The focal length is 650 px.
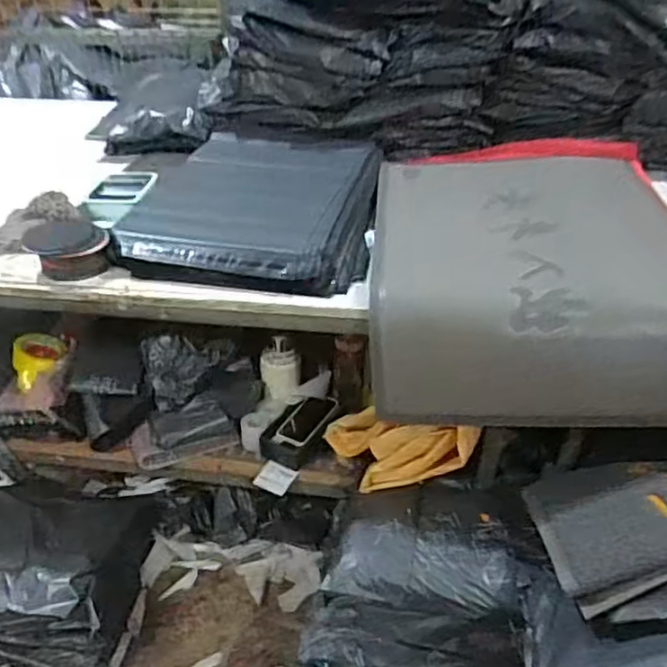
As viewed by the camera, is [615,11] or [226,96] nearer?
[615,11]

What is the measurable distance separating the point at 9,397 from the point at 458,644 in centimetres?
101.0

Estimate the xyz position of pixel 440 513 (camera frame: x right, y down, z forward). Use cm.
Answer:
(19.8, 33.8, 119.1)

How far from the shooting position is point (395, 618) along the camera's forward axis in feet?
3.637

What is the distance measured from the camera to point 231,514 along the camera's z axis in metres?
1.590

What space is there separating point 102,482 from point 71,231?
77.0 centimetres

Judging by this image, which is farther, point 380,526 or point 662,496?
point 380,526

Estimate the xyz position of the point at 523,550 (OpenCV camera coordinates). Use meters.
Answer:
(0.330, 0.381, 1.116)

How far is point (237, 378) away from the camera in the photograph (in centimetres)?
141.2

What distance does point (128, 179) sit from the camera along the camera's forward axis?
145.9 centimetres

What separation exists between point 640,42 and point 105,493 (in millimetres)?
1605

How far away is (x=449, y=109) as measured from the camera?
1601 mm

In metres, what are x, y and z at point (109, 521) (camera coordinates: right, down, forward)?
(-0.508, 0.427, 1.408)

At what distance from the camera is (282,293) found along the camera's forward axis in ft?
3.856

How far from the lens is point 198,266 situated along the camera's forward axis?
121.0 centimetres

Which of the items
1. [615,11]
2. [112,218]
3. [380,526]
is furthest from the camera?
[615,11]

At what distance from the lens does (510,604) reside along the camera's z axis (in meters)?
1.064

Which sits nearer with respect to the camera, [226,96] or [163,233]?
[163,233]

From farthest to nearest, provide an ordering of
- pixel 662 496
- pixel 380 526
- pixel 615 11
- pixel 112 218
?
pixel 615 11 → pixel 112 218 → pixel 380 526 → pixel 662 496

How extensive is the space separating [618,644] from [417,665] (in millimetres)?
390

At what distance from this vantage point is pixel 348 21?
5.004ft

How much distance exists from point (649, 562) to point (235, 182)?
3.439ft

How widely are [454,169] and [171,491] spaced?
0.999 m
